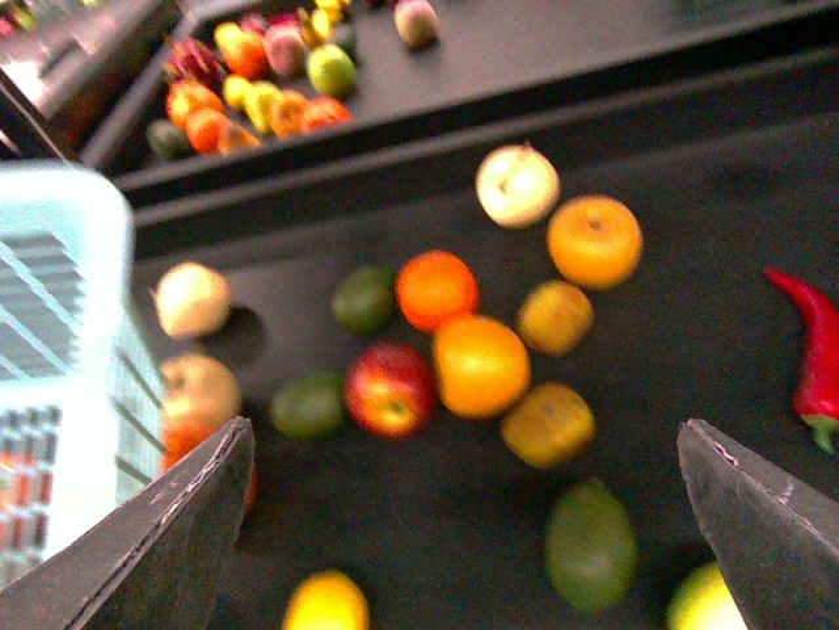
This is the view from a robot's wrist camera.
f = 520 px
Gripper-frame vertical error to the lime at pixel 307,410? Down: 22.8 centimeters
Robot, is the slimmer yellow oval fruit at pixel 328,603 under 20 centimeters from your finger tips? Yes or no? No
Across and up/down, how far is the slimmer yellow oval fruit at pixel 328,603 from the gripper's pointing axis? Left: 7.0 centimeters, down: 27.2 centimeters
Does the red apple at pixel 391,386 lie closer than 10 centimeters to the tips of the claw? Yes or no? No
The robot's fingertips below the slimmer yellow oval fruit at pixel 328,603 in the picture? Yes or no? No
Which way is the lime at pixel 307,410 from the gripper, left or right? Left
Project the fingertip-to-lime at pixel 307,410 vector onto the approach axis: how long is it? About 28.3 centimeters
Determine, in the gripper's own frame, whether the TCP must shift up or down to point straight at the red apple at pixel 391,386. Down
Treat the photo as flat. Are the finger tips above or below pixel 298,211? Below
